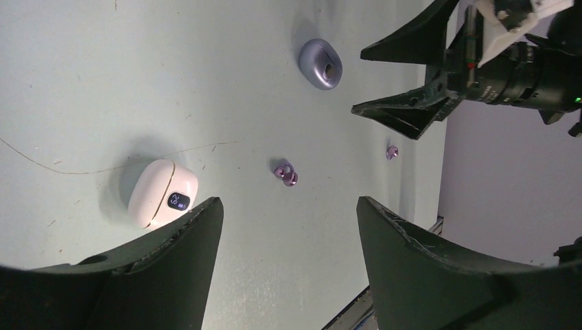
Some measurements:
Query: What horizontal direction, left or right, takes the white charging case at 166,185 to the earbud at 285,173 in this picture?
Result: right
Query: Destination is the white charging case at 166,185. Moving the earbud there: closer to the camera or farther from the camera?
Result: closer
